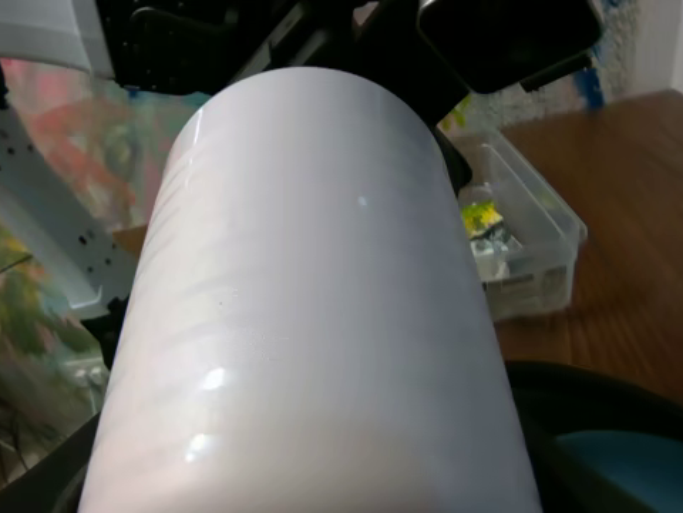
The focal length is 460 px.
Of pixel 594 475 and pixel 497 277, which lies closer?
pixel 594 475

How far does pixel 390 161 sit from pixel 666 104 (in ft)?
2.991

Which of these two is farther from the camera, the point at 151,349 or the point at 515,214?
the point at 515,214

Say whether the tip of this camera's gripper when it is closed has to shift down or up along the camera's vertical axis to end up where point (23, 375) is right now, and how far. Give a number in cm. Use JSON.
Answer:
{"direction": "down", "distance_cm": 36.8}

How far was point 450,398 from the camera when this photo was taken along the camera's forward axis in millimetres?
63

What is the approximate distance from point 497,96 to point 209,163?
0.880 metres

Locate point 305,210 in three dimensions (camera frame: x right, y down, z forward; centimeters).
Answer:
(-0.6, -0.7, 7.3)

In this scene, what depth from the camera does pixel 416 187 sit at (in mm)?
89

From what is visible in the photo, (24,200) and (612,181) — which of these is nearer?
(24,200)

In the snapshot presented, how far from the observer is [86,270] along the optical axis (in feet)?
1.335

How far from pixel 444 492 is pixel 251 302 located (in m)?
0.033

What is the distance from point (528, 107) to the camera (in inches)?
33.98

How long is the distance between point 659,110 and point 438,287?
35.55 inches

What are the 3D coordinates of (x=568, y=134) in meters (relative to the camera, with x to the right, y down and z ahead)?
(0.382, -0.205, 0.798)

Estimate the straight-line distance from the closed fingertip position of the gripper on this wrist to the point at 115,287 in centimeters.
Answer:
39.8

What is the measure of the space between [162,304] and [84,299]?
1.319 ft

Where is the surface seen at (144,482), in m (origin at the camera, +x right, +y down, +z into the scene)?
(-0.023, 0.027, 0.053)

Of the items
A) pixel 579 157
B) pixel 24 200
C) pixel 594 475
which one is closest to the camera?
pixel 594 475

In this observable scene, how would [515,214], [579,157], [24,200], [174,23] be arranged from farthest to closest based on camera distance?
[579,157] > [515,214] > [24,200] > [174,23]

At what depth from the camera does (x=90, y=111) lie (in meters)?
0.922

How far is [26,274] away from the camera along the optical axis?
1.251 m

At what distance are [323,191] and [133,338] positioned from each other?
3.9cm

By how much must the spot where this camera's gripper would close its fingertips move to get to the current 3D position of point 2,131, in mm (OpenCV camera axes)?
(-270, -136, 262)

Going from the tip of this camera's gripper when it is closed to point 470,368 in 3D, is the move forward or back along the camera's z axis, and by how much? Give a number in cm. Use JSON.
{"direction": "back", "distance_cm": 2.5}

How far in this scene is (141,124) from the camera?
0.934m

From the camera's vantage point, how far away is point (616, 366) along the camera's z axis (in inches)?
17.13

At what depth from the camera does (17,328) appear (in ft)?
4.509
